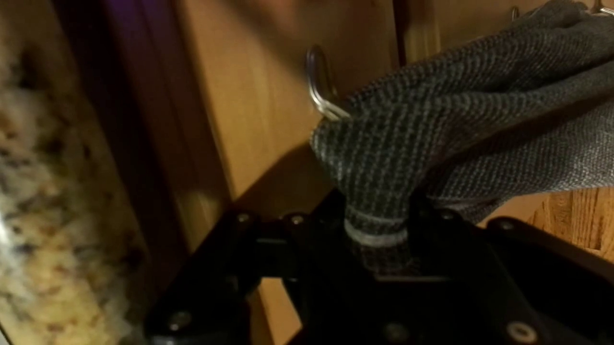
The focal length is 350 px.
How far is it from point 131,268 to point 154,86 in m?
0.054

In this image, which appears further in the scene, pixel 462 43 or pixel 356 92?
pixel 462 43

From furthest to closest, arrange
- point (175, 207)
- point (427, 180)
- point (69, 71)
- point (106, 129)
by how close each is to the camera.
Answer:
point (427, 180), point (175, 207), point (106, 129), point (69, 71)

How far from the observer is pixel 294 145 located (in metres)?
0.143

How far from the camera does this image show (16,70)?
0.068 meters

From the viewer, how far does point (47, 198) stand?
0.240 ft

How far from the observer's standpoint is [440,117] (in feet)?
0.417

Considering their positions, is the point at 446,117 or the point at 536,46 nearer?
the point at 446,117

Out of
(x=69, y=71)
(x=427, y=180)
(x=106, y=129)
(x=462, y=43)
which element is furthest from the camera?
(x=462, y=43)

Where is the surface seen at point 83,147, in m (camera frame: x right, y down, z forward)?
(-0.050, -0.006, 0.079)

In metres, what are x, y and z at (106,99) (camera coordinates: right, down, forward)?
(-0.057, -0.021, 0.099)

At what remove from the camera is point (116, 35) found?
0.327 feet

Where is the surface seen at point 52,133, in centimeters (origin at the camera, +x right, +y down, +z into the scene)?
(-5.3, -0.8, 7.3)

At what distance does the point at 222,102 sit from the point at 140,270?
0.058 m

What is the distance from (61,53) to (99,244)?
4.3 centimetres

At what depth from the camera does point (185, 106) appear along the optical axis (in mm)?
113

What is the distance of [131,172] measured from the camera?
10.6 centimetres

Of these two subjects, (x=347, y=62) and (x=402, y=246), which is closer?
(x=402, y=246)

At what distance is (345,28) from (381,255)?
0.098 metres

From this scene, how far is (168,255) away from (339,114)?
0.082 meters

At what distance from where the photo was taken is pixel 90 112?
0.275 ft

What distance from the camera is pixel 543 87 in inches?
6.38
